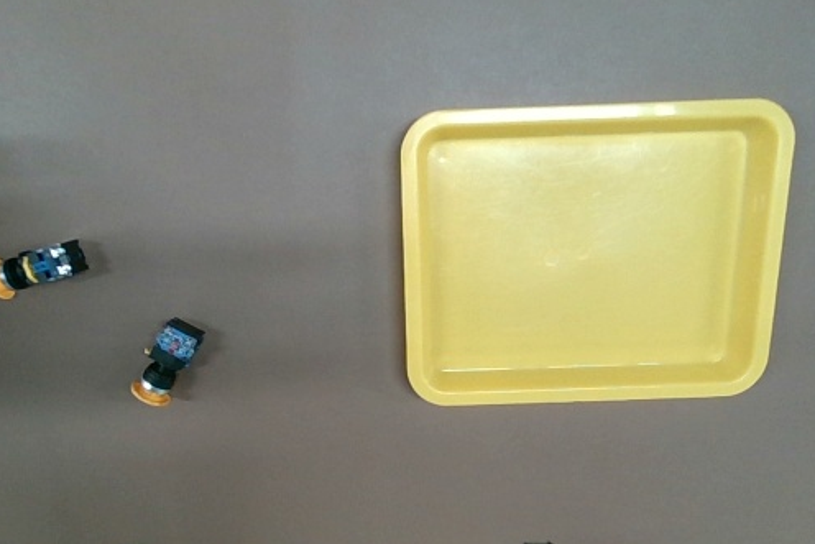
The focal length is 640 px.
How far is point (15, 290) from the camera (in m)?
0.582
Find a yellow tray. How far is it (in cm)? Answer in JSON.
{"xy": [592, 247], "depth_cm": 58.9}
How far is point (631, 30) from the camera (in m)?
0.540
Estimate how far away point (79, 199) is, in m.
0.584
